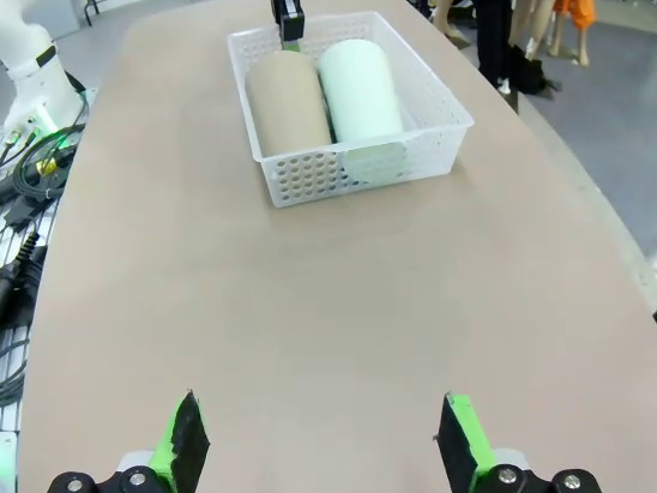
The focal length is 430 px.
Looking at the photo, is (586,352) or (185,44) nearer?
(586,352)

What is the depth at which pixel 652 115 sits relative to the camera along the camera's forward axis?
204.1cm

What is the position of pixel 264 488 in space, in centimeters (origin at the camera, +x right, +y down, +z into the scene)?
(-4.5, 16.8, 26.8)

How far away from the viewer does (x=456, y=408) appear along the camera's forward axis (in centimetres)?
11.8

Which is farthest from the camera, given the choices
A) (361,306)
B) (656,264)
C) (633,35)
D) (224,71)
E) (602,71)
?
(633,35)

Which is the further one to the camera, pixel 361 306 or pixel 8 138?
pixel 8 138

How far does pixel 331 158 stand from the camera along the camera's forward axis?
389mm

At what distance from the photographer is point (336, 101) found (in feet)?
1.433

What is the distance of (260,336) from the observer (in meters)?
0.344

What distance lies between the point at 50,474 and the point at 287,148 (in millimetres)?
359

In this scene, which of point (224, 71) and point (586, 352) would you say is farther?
point (224, 71)

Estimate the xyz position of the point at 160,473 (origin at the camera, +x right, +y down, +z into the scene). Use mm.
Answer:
(-41, 54, 89)

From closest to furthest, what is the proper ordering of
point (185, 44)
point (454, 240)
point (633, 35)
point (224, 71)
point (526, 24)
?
point (454, 240) → point (224, 71) → point (185, 44) → point (526, 24) → point (633, 35)

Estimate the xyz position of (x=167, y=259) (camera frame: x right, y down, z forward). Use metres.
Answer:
(-0.155, 0.011, 0.398)

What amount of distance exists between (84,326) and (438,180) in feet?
1.256

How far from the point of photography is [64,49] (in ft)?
9.449

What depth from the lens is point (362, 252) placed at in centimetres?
39.4

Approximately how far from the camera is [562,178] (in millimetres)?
450

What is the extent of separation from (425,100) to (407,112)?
0.178 feet

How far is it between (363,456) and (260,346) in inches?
4.71

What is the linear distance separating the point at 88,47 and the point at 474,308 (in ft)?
11.727

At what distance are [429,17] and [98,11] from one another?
297.7cm

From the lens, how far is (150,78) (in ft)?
2.077
